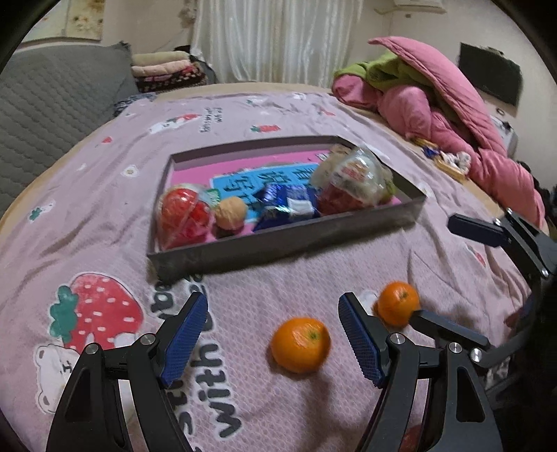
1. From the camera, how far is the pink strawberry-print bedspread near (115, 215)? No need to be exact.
23 centimeters
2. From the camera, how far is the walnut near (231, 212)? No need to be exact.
19 centimeters
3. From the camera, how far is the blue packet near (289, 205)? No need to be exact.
19 centimeters
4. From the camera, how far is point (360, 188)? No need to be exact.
17 centimeters
